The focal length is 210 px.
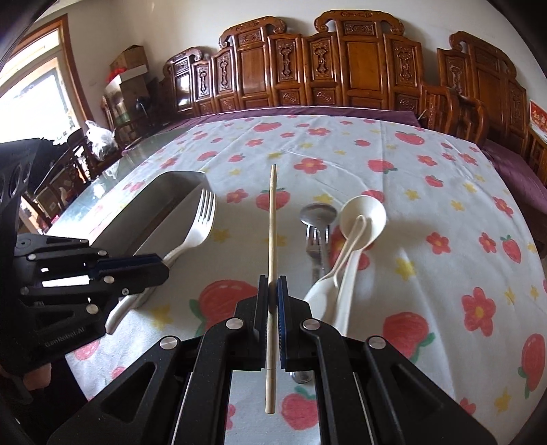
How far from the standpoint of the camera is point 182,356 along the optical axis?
0.065m

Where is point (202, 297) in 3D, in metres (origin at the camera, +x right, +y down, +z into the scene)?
(-0.074, 0.070, 0.207)

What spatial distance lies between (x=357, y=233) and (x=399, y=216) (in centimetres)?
7.4

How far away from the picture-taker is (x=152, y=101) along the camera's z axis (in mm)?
1471

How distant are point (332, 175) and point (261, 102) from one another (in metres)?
1.187

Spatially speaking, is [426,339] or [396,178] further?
[396,178]

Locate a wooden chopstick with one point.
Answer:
(271,239)

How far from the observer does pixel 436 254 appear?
0.606 ft

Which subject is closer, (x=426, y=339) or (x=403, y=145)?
(x=426, y=339)

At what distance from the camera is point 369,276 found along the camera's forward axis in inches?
7.48

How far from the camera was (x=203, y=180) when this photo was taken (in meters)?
0.273

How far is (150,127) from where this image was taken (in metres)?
1.517

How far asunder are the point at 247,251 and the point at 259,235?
0.026m

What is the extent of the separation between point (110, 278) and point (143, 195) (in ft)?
0.808

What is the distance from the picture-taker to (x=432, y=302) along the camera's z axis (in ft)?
0.497

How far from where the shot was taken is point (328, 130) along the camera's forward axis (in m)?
0.459

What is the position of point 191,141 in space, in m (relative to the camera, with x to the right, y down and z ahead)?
(-0.261, -0.287, 0.601)

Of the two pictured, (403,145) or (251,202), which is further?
(403,145)
